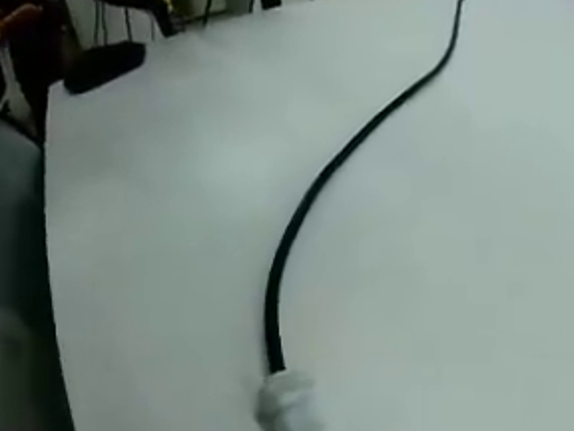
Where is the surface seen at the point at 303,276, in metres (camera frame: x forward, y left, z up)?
(0.210, -0.008, -0.031)

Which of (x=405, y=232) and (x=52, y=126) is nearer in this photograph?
(x=405, y=232)

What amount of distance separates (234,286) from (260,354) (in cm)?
4.1

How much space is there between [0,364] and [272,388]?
152 mm

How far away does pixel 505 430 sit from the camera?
141 millimetres

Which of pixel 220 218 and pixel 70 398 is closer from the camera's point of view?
pixel 70 398

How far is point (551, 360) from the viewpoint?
160mm

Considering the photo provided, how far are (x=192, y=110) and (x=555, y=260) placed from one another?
11.55 inches

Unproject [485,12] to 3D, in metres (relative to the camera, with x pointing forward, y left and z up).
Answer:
(0.509, -0.276, 0.303)

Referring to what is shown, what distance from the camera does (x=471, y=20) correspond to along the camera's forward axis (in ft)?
1.568

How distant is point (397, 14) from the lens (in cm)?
49.1

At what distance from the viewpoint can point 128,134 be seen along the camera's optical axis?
1.090ft

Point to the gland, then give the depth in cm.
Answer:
(293, 410), 14.6 cm

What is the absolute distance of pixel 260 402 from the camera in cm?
15.4

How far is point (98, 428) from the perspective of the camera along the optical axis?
0.524 ft

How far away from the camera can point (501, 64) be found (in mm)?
379

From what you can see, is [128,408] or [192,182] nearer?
[128,408]

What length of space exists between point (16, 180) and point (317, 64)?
286 mm
